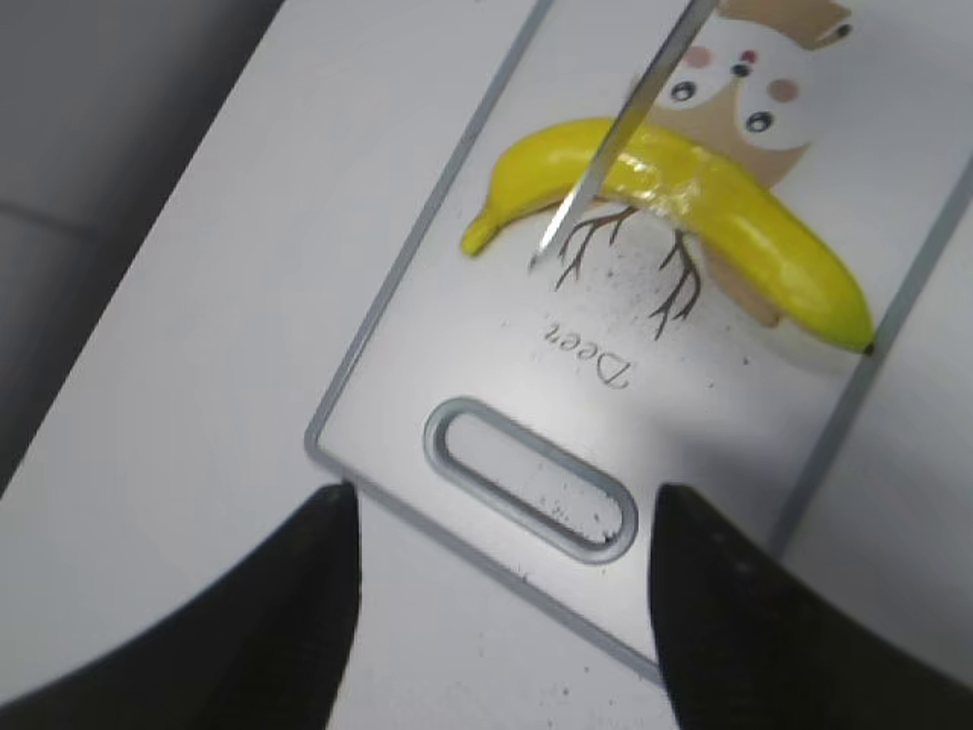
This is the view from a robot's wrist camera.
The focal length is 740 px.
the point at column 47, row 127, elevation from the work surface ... 3.9 centimeters
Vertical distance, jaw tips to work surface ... 23.6 centimeters
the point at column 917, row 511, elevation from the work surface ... 0.0 centimeters
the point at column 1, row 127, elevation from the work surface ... 5.7 centimeters
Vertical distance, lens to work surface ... 35.5 centimeters
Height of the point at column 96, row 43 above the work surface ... 3.3 centimeters
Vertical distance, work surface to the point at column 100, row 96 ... 2.4 centimeters
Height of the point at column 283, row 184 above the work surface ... 0.0 centimeters
